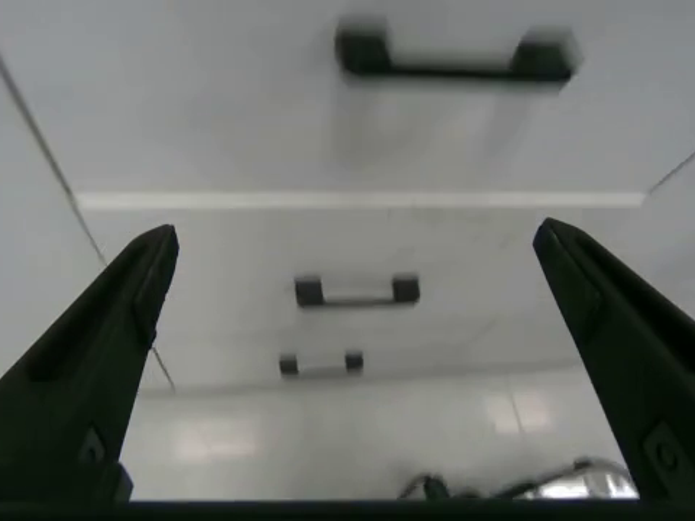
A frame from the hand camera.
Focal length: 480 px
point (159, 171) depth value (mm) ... 230
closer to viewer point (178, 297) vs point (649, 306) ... point (649, 306)
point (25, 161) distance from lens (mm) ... 212
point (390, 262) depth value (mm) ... 337
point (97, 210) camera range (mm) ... 245
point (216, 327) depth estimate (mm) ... 392
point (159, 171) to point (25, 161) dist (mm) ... 59
